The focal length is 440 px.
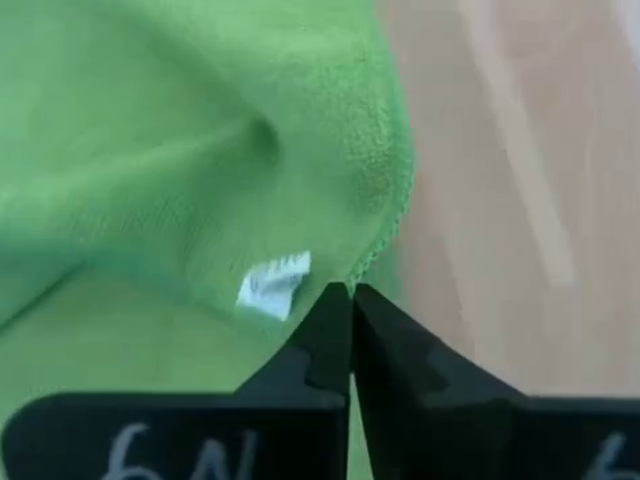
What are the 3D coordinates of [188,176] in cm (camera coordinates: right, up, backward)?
(-4.4, 2.1, -14.5)

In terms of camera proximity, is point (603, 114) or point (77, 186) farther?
point (603, 114)

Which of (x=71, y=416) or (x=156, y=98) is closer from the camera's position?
(x=71, y=416)

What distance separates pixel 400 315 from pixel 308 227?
0.193ft

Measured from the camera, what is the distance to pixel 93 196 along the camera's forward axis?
139 millimetres

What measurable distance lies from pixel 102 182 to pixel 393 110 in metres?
0.096

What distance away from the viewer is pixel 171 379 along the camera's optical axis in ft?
0.471

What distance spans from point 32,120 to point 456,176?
15.8cm

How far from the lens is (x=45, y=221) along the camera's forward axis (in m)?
0.137

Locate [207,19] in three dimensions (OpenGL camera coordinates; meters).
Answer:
(-0.037, 0.072, -0.142)

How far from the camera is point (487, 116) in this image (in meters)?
0.169

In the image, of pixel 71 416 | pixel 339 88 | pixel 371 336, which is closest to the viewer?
pixel 71 416

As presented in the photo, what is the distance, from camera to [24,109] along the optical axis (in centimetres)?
15.9

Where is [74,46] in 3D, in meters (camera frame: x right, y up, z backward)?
(-0.094, 0.074, -0.164)

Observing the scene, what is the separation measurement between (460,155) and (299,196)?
6.5 cm

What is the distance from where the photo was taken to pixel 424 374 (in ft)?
0.214

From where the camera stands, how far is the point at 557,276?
0.515 feet

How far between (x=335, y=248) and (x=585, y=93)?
0.388 ft

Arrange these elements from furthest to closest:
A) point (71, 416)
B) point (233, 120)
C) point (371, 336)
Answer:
point (233, 120), point (371, 336), point (71, 416)

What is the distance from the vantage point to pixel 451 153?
16.5 cm

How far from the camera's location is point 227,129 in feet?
0.494

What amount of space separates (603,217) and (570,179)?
0.017m
